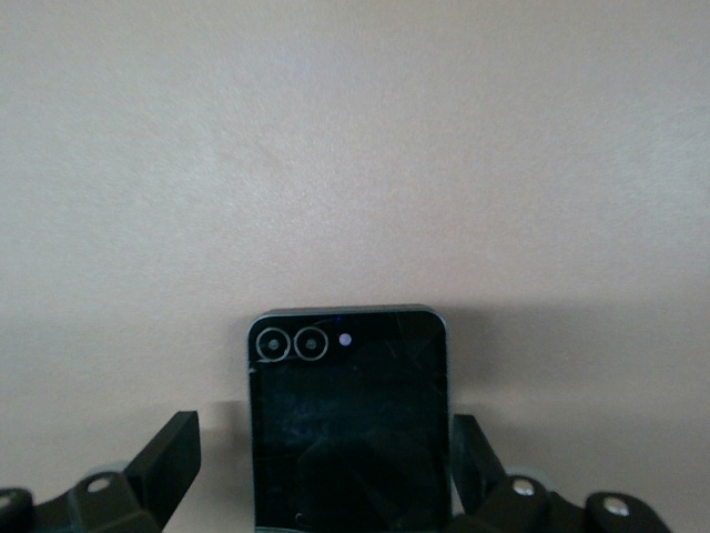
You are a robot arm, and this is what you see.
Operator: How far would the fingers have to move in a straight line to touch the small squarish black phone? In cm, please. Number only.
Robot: 2.5
